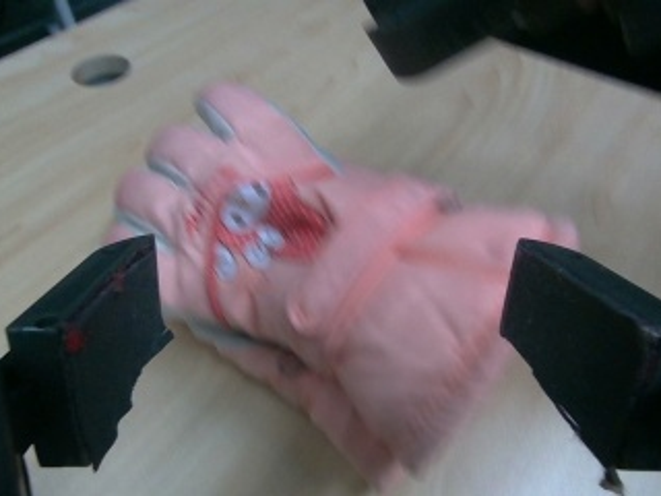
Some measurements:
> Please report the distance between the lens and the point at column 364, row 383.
140 mm
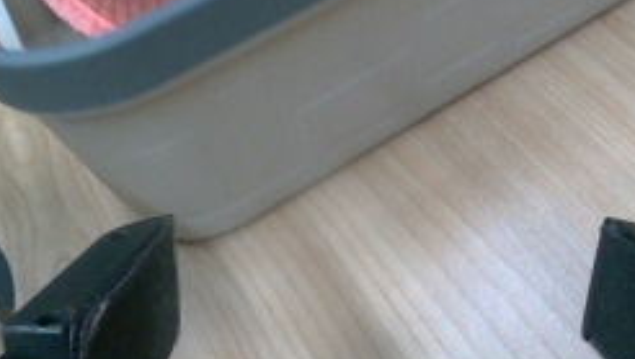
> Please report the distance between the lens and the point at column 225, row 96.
143 mm
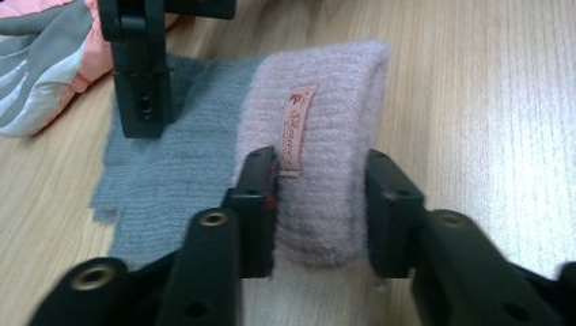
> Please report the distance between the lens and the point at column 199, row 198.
119 mm
